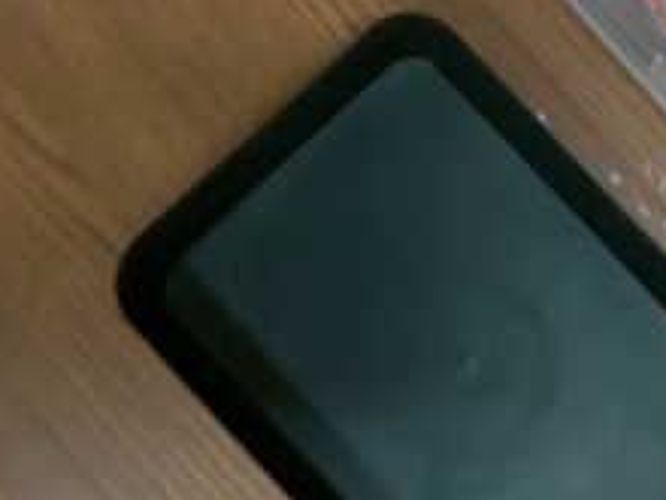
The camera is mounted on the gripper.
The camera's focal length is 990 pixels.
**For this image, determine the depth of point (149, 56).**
47.9 cm

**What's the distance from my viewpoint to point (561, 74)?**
45.7 cm

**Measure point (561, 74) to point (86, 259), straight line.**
23.8 cm

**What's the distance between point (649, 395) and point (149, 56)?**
28.3 cm

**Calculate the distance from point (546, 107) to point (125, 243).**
20.6 cm

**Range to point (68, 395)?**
46.8 cm

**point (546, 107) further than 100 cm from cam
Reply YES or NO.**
NO

